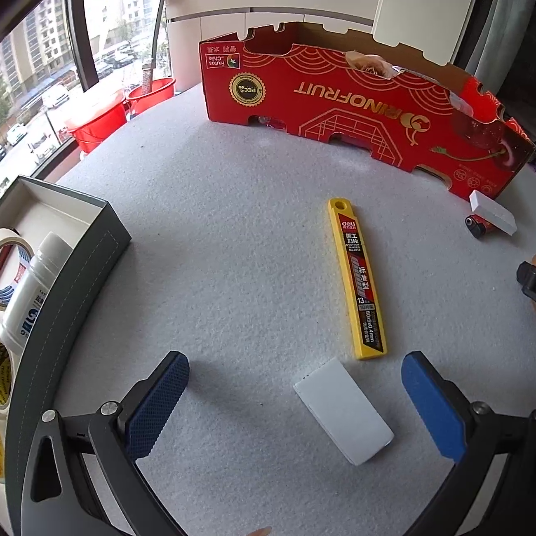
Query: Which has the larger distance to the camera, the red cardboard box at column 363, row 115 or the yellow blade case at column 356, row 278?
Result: The red cardboard box is the farther one.
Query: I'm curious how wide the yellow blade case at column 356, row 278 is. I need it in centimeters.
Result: Probably around 1.7 cm.
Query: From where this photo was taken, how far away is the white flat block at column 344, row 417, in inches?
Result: The depth is 3.9 in.
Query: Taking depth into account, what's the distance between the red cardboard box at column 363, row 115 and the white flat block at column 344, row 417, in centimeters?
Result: That's roughly 20.1 cm.
